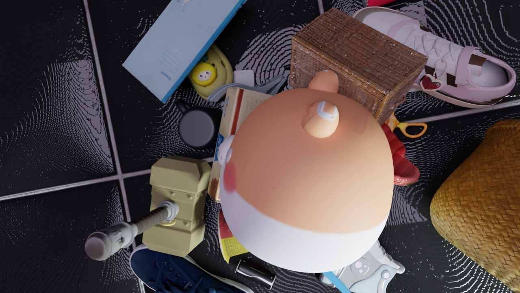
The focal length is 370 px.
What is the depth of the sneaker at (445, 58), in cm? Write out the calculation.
Edge pixels: (353, 15), (511, 90)
True size parallel to the image plane ≈ 29.1 cm
Size in the image = √((511 − 353)² + (90 − 15)²) = 175 px
Depth = focal length × true size / size in the image = 370 × 29.1 / 175 = 61.5 cm
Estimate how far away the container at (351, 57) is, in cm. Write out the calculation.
Edge pixels: (293, 36), (406, 96)
True size parallel to the image plane ≈ 21.5 cm
Size in the image = √((406 − 293)² + (96 − 36)²) = 128 px
Depth = focal length × true size / size in the image = 370 × 21.5 / 128 = 62.1 cm
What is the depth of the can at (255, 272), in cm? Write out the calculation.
Edge pixels: (237, 264), (274, 282)
True size parallel to the image plane ≈ 8.4 cm
Size in the image = √((274 − 237)² + (282 − 264)²) = 41 px
Depth = focal length × true size / size in the image = 370 × 8.4 / 41 = 75.8 cm
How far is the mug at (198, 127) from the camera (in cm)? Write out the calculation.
Edge pixels: (177, 99), (213, 146)
True size parallel to the image plane ≈ 11.8 cm
Size in the image = √((213 − 177)² + (146 − 99)²) = 59 px
Depth = focal length × true size / size in the image = 370 × 11.8 / 59 = 74.0 cm
